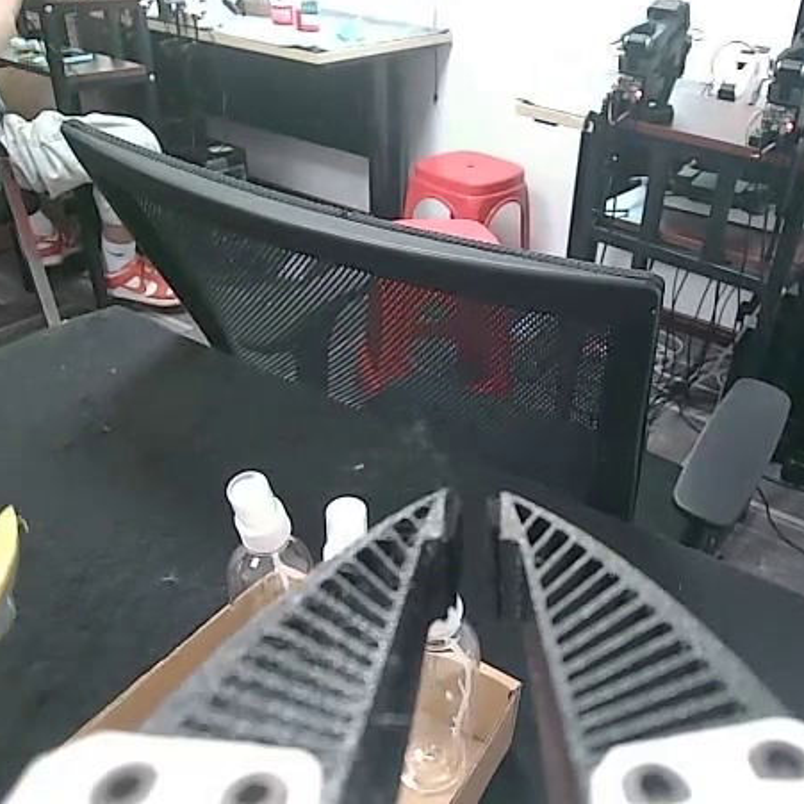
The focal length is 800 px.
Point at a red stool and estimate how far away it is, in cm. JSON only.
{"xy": [473, 184], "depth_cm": 185.4}
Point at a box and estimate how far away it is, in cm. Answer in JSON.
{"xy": [496, 692], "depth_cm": 37.7}
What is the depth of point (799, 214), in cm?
106.0
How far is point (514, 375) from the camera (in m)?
0.510
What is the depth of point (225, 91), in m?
2.250
